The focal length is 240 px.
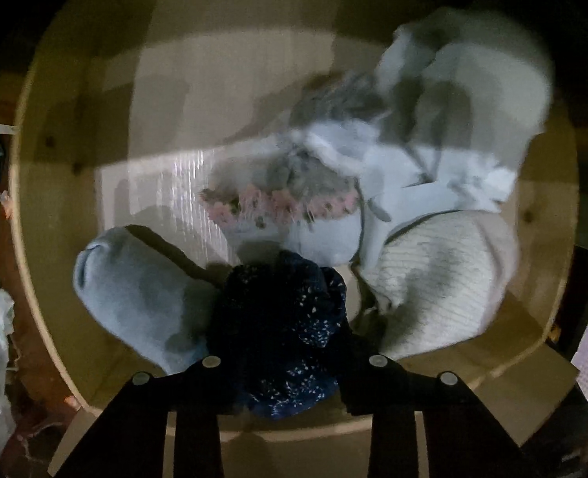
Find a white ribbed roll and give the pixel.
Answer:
(434,282)

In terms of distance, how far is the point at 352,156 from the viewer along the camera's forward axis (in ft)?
0.294

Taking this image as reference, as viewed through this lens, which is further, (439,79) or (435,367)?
(435,367)

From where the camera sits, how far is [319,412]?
0.101 meters

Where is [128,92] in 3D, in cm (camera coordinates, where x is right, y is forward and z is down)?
(-9.8, 9.9, -8.9)

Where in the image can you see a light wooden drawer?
(42, 207)

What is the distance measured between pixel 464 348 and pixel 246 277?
0.534 ft

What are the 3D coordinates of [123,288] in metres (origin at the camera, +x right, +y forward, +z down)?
(-0.075, 0.086, 0.020)

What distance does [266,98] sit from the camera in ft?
0.371

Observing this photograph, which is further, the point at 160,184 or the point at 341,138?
the point at 160,184

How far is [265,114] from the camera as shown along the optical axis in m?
0.115

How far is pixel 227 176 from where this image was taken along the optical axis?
11.8 centimetres

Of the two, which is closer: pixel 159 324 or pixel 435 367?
pixel 159 324

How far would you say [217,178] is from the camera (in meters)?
0.119

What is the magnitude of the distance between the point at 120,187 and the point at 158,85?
6.3 centimetres

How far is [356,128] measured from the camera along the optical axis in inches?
3.30

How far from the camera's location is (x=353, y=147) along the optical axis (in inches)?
3.46

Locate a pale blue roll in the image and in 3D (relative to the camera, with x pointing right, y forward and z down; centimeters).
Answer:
(140, 297), at (-6.7, 8.8, 2.5)

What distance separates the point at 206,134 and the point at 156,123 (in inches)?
1.24
